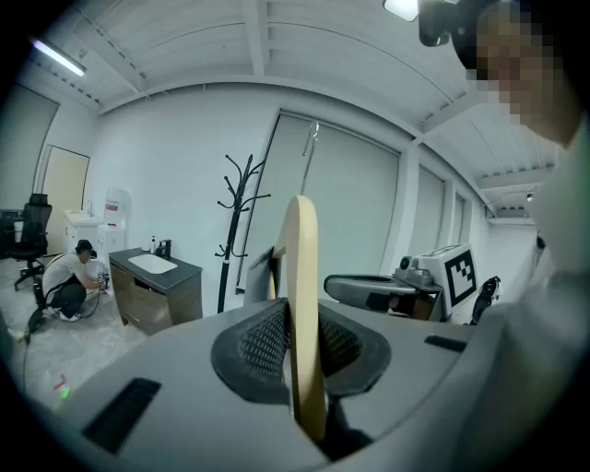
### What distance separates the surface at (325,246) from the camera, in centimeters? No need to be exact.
143 centimeters from the camera.

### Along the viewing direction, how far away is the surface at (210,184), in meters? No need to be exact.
Around 1.14 meters.

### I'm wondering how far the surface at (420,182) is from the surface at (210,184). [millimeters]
I'd say 2465 millimeters.

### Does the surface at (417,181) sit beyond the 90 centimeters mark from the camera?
yes

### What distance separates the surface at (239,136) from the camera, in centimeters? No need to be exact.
Roughly 113 centimeters from the viewpoint.

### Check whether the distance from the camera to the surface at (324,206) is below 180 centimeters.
yes

